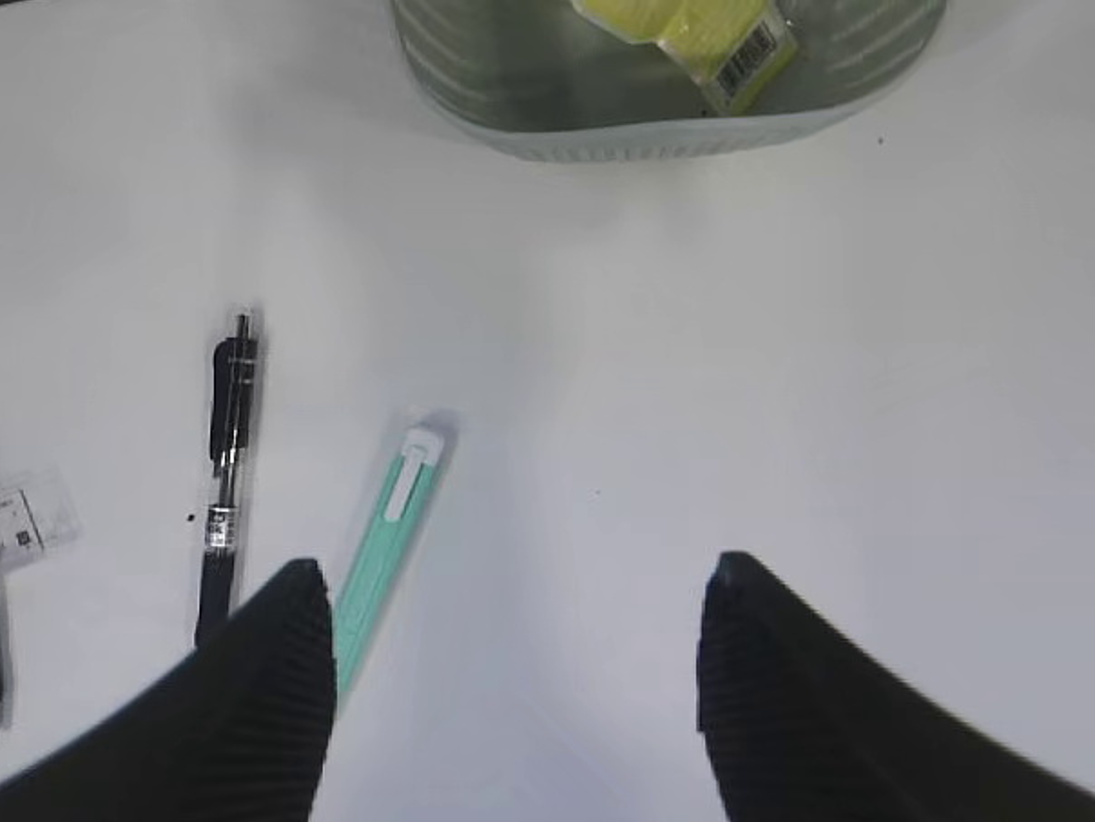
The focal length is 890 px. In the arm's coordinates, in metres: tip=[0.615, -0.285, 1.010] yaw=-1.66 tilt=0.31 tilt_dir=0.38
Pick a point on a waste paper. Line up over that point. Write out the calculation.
Waste paper: pixel (697, 31)
Where the gripper would land: (581, 379)
Offset right in the image ≈ 0.037 m
Offset up in the image ≈ 0.120 m
Image right, in the arm's axes = (cos(yaw), sin(yaw)) = (cos(-1.66), sin(-1.66)) = (-0.089, -0.996)
Image up, in the arm's axes = (-sin(yaw), cos(yaw)) = (0.996, -0.089)
Move = offset right × image right + offset up × image up = 0.037 × (-0.089, -0.996) + 0.120 × (0.996, -0.089) = (0.116, -0.048) m
Goal = tip + move = (0.615, -0.285) + (0.116, -0.048) = (0.731, -0.333) m
Length of the move = √(0.116² + (-0.048)²) = 0.126 m
Lined up to begin with (within 0.02 m)? 0.126 ≥ 0.02, so no
